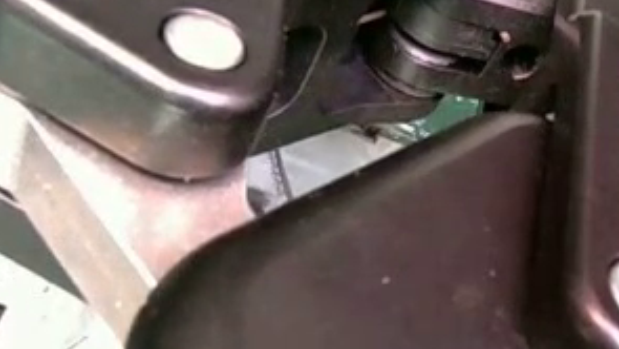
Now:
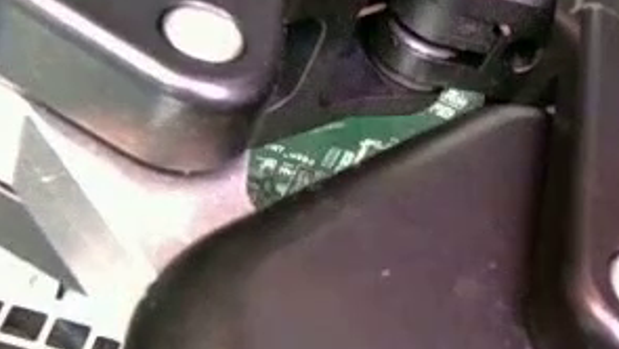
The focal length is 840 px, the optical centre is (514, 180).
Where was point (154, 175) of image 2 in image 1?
moved
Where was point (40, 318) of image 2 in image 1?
hidden
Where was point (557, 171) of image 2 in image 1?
on the gripper
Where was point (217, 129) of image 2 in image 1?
on the gripper
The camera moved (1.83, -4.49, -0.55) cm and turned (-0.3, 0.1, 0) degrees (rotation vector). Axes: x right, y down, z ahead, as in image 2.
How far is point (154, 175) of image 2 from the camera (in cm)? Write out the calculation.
Same point in image 1: it moved, so can't triangulate
Depth by eye ≈ 7.2 cm
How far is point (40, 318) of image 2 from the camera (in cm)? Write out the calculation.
Same point in image 1: hidden, so can't triangulate
Depth by eye ≈ 26.0 cm
